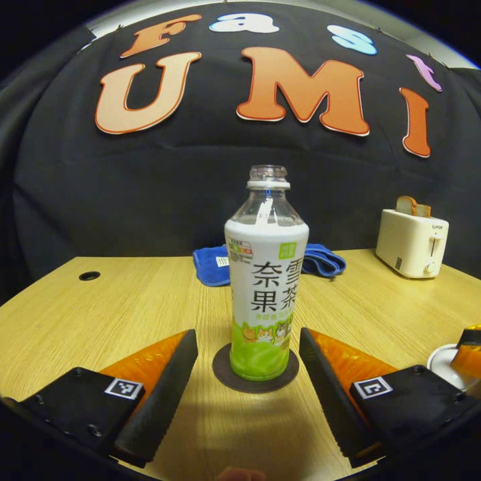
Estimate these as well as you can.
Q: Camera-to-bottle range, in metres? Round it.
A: about 0.12 m
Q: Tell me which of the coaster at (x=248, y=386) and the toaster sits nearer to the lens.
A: the coaster
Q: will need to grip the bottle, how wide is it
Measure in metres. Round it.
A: about 0.05 m
